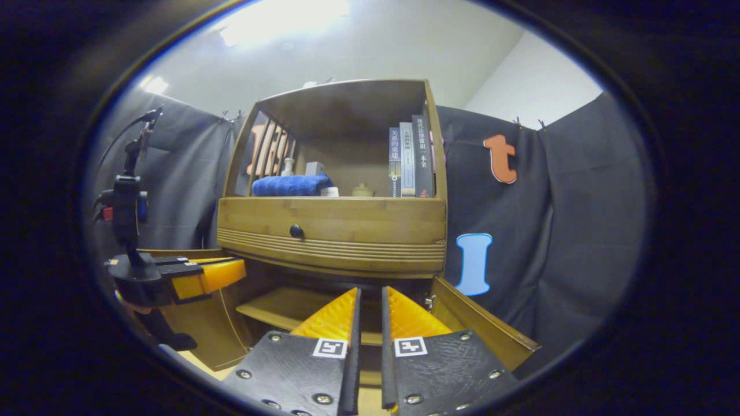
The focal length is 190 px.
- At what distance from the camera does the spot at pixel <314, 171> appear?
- 58.5 centimetres
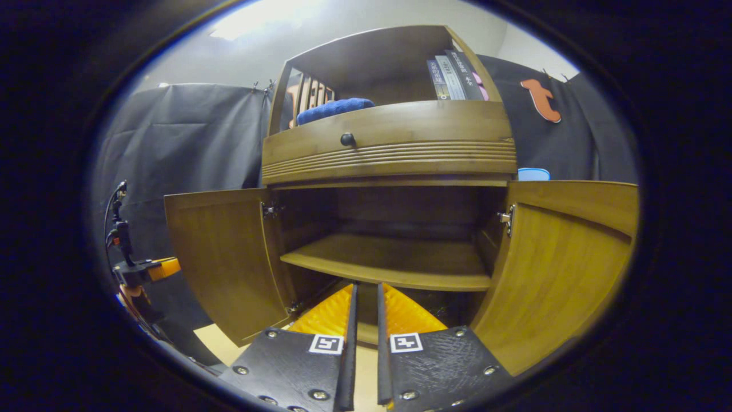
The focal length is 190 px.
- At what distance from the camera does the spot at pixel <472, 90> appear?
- 27.2 centimetres
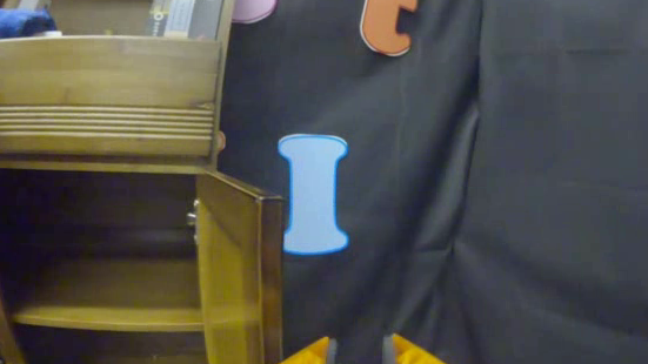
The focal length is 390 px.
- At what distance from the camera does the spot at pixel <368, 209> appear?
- 89.6 centimetres
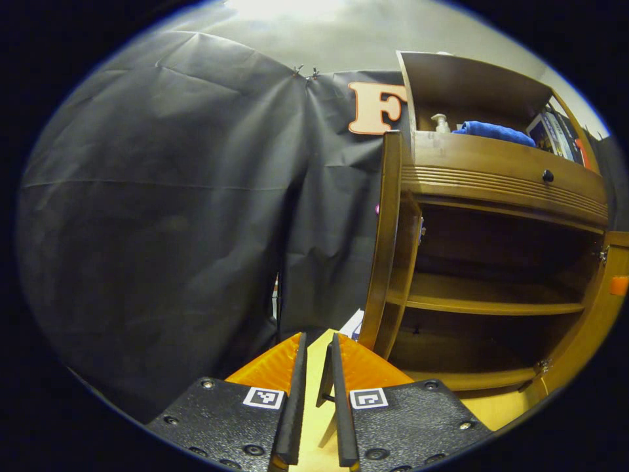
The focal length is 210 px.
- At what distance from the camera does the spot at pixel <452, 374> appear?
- 30.2 centimetres
